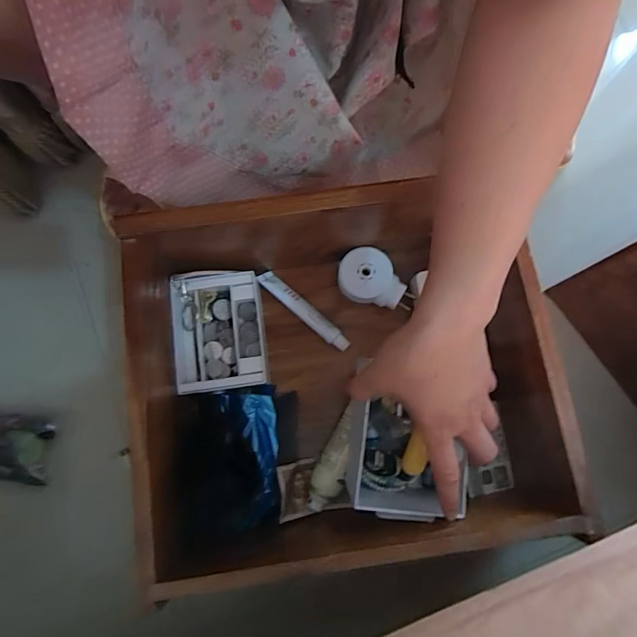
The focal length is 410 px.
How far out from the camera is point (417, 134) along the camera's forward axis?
1.459 feet

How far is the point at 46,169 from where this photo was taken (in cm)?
50.3

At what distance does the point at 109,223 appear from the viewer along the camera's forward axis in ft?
1.531

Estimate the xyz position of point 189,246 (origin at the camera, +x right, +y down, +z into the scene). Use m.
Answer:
(-0.131, -0.073, 0.413)

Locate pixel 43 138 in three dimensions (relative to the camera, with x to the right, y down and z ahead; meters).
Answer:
(-0.321, -0.211, 0.474)

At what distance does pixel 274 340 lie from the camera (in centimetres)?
44.1

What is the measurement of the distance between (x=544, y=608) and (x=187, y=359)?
0.344 m

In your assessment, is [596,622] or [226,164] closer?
[596,622]

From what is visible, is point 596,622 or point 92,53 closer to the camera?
point 596,622

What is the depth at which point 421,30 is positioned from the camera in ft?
1.064

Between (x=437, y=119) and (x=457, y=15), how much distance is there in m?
0.110

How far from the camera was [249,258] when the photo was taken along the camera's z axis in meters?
0.446

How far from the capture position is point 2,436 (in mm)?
420

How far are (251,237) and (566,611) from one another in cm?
38.1

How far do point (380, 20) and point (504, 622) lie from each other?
0.411m

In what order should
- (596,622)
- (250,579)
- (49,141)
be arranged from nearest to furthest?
1. (596,622)
2. (250,579)
3. (49,141)

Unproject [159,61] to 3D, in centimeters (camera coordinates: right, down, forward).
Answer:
(-10.9, -17.6, 27.9)

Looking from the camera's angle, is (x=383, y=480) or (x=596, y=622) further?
(x=383, y=480)

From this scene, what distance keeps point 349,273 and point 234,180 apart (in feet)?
0.496

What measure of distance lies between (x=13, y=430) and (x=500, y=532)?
0.470 m

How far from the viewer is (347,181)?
49.6cm

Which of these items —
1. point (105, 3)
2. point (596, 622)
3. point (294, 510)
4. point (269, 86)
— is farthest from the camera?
point (294, 510)

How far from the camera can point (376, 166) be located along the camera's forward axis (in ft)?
1.593
